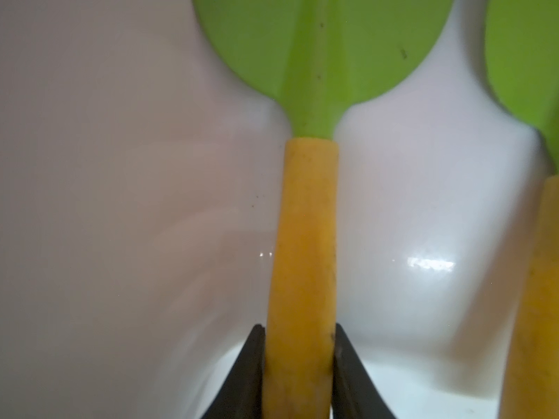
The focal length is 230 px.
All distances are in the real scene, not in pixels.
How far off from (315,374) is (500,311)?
7.3 centimetres

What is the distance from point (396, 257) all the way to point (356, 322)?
0.103 ft

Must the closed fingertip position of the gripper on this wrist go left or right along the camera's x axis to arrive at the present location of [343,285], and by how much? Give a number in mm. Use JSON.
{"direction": "right", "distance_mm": 19}

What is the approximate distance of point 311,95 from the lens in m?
0.069

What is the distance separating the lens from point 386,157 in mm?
76

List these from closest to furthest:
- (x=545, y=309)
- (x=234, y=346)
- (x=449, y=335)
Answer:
(x=545, y=309) < (x=449, y=335) < (x=234, y=346)

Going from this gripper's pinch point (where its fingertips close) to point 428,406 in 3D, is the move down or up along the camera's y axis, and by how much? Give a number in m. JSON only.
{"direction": "down", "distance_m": 0.032}

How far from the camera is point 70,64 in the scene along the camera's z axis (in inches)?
3.65

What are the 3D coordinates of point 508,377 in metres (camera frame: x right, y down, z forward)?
(0.073, 0.050, 0.070)

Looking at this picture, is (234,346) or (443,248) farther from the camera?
(234,346)

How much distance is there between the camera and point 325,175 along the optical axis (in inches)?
2.83

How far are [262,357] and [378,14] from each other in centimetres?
10.4

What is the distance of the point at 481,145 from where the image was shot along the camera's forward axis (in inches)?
2.68

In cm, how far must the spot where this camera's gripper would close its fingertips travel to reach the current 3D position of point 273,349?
2.5

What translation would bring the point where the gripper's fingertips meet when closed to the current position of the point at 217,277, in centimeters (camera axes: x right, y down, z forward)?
(-3.3, -2.2, 0.7)

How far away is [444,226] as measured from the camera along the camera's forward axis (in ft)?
0.254

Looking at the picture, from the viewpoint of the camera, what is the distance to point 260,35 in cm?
7.0

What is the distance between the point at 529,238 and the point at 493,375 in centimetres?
5.7

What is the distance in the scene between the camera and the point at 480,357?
0.290 ft

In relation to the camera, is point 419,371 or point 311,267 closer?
point 311,267

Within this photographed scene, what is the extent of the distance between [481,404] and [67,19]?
215mm

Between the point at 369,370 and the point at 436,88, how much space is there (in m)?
0.106

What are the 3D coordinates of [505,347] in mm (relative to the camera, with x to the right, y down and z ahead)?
(87, 50, 85)

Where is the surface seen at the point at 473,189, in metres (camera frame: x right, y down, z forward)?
(0.063, -0.006, 0.072)

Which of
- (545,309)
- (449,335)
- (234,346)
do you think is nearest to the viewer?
(545,309)

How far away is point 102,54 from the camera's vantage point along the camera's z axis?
0.089 metres
